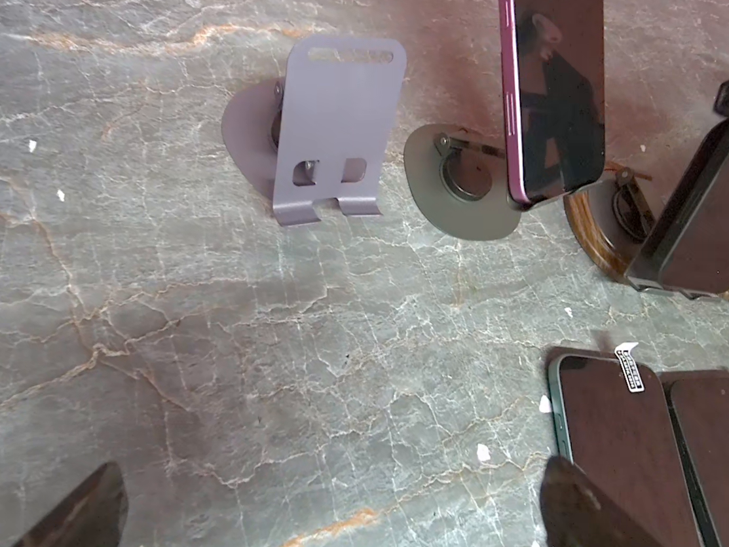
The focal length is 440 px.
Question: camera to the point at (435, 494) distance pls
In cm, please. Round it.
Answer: About 21 cm.

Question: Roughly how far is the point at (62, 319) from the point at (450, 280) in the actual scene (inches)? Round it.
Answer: About 8 in.

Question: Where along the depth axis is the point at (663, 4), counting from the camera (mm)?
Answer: About 485 mm.

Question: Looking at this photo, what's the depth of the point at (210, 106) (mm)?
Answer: About 241 mm.

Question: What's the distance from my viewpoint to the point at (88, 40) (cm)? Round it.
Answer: About 23 cm.

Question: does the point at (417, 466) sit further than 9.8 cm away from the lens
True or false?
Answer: True.

